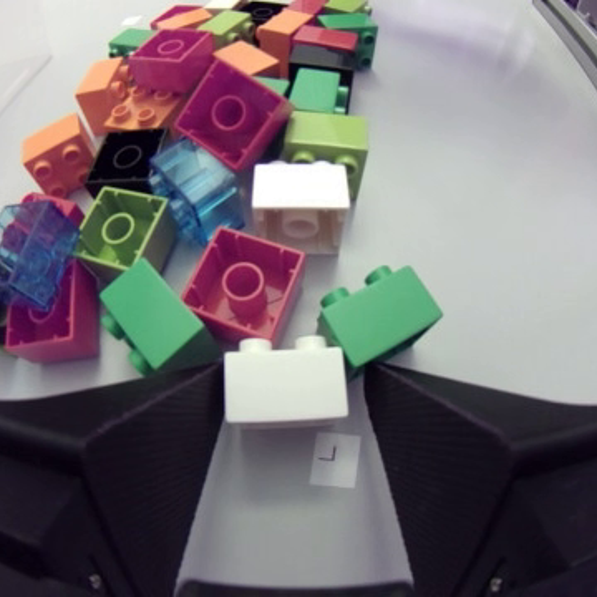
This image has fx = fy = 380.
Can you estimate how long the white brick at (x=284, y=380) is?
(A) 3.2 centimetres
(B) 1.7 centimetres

A

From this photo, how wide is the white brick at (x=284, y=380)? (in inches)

0.8 inches.

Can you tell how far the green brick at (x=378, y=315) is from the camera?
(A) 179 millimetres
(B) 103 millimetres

B

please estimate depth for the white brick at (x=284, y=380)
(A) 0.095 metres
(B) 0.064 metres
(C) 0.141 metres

A

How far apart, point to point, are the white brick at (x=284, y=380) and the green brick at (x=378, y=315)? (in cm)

3.2 centimetres.

